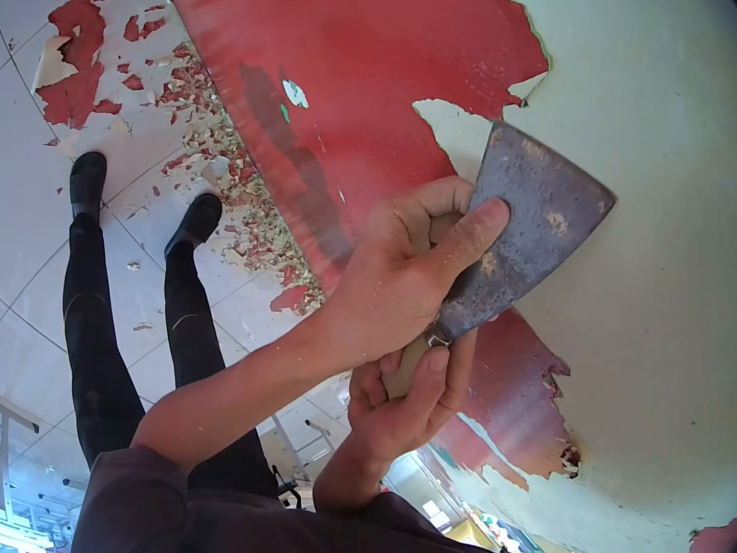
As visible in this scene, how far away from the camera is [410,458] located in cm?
581.6

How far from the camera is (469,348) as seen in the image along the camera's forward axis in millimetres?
177

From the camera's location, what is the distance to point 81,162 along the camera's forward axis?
55.0 cm

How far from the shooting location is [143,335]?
0.987m

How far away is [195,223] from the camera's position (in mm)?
864

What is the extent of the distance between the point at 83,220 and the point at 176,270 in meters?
0.335

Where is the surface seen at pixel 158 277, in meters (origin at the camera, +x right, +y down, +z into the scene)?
(-0.720, 0.004, 0.904)

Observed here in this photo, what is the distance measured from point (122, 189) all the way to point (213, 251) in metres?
0.404

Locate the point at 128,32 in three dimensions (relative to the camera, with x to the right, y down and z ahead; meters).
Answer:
(-0.595, -0.640, 0.432)

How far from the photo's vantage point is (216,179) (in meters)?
0.862

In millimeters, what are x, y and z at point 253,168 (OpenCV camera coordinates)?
(-361, -344, 909)

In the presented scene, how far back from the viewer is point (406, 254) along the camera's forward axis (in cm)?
15.5

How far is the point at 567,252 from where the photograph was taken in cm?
12.4

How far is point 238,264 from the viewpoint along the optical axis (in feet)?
3.665
